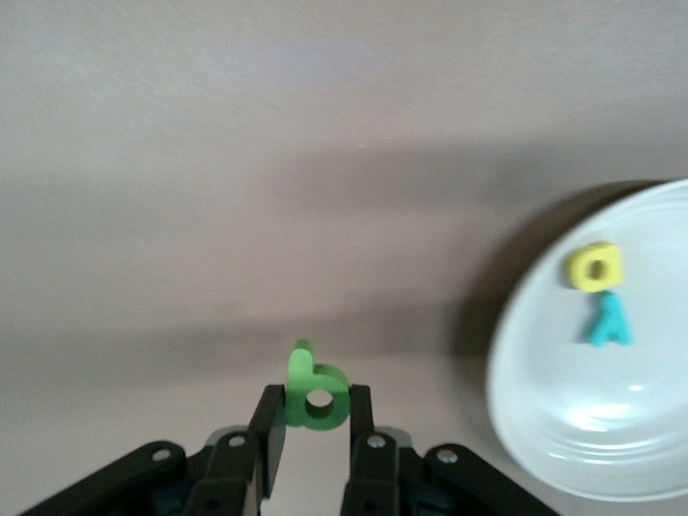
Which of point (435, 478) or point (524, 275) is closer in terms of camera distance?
point (435, 478)

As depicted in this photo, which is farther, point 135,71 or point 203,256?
point 203,256

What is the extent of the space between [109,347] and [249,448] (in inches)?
6.27

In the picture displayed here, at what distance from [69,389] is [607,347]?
1.038 feet

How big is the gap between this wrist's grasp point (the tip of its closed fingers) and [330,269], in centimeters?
8.1

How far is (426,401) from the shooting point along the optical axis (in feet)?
0.831

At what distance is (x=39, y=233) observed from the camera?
21.1cm

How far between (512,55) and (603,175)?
79 mm

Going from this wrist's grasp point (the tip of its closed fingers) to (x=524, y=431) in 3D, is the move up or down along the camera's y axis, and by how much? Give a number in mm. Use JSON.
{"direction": "down", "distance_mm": 42}

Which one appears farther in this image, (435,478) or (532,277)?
(532,277)

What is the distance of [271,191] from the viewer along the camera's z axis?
20.9 cm

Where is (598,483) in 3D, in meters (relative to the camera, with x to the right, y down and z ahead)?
(0.157, 0.139, 0.256)

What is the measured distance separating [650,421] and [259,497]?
261mm

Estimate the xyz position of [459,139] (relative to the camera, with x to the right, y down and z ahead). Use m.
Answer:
(0.056, -0.060, 0.205)

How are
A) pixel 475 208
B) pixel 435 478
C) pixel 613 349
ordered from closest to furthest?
pixel 435 478, pixel 475 208, pixel 613 349

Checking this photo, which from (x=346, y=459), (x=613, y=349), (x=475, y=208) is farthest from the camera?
(x=346, y=459)

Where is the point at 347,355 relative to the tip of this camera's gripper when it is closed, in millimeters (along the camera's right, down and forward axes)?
(11, -4, 77)

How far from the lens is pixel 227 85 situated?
0.193m

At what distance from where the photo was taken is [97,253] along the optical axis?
215 millimetres

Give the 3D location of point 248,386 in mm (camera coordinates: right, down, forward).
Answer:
(-58, 75, 245)

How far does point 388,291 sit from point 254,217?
0.082m

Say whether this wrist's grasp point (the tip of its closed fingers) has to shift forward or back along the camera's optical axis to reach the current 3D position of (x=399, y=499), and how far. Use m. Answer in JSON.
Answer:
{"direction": "back", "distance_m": 0.073}

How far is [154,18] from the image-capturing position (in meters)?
0.183

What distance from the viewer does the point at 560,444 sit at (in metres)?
0.255

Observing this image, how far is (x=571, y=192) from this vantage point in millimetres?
216

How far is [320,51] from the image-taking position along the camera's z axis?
19.0 cm

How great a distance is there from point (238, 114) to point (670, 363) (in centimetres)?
28.4
